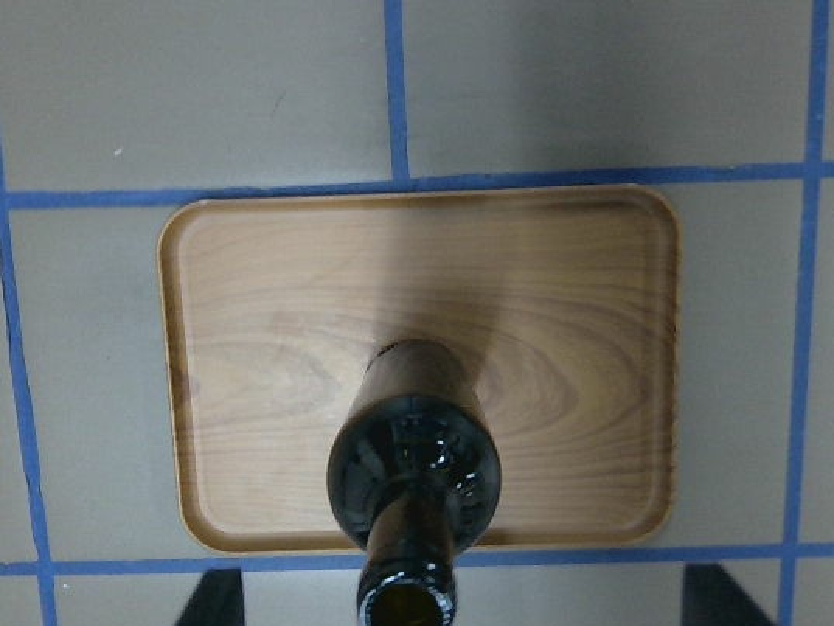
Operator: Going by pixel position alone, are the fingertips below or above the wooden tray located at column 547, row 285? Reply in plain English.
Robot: The fingertips appear below the wooden tray located at column 547, row 285 in the picture.
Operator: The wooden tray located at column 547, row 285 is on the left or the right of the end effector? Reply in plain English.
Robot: For the wooden tray, it's right.
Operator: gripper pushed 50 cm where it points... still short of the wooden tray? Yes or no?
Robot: no
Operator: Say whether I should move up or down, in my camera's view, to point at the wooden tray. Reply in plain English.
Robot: It has to go up to point at the wooden tray.
